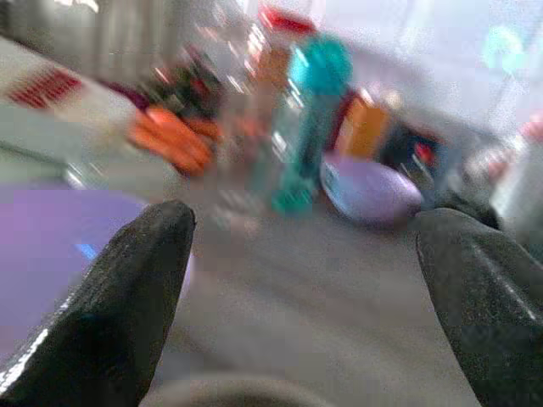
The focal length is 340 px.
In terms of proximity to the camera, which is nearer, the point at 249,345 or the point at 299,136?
the point at 249,345

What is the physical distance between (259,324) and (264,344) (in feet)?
0.06

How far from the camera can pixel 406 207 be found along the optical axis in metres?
0.43

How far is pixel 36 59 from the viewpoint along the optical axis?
372mm

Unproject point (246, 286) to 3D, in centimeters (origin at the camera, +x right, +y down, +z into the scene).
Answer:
(-2.1, 7.0, 27.5)

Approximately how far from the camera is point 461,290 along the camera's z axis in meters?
0.07

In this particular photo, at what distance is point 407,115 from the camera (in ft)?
1.75

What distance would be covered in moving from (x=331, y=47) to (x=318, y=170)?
139 millimetres

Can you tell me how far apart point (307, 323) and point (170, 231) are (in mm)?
203

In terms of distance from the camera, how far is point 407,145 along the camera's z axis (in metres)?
0.52

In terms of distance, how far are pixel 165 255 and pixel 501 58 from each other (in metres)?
0.61

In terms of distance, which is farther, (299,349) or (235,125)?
(235,125)

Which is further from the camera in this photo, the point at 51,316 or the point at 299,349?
the point at 299,349

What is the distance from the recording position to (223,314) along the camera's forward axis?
240 mm

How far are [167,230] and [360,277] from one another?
0.29 meters

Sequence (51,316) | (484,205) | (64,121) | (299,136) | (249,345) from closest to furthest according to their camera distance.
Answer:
(51,316), (249,345), (64,121), (299,136), (484,205)

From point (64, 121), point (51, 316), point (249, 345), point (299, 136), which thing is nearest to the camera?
point (51, 316)

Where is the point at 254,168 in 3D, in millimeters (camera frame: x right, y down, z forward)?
(-17, -29, 332)

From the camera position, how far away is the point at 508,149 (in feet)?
1.54

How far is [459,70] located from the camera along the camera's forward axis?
21.29 inches

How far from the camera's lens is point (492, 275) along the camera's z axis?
0.07m

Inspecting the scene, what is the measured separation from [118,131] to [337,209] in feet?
0.94

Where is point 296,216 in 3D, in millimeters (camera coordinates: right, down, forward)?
(29, 22, 418)
